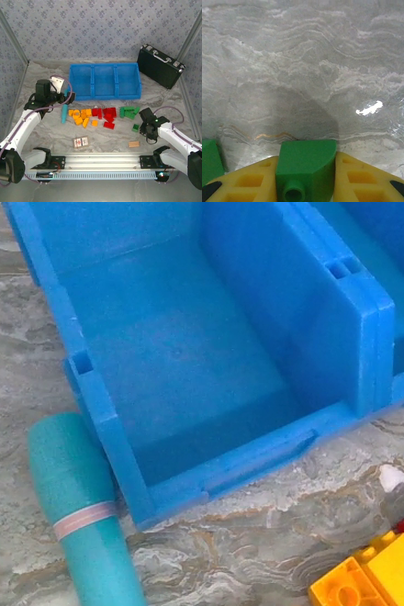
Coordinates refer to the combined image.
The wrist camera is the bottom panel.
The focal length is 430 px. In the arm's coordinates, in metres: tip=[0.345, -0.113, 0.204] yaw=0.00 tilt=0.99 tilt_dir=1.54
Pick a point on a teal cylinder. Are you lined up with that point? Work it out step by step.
Teal cylinder: at (84, 538)
Where the gripper would land if it went straight down: (185, 596)
Offset right in the picture ≈ -0.056 m
Offset up in the picture ≈ 0.025 m
Picture right, in the arm's axes = (cos(yaw), sin(yaw)) = (cos(0.00), sin(0.00)) = (1.000, 0.000)
Picture up, in the arm's axes = (-sin(yaw), cos(yaw)) = (0.000, 1.000)
Move = offset right · picture right + offset up · picture up = -0.056 · (1.000, 0.000) + 0.025 · (0.000, 1.000) = (-0.056, 0.025) m
Target = tip + move = (0.345, -0.113) + (-0.056, 0.025) = (0.289, -0.088) m
Length of the move = √((-0.056)² + 0.025²) = 0.061 m
Lined up (within 0.02 m)? 0.061 ≥ 0.02, so no
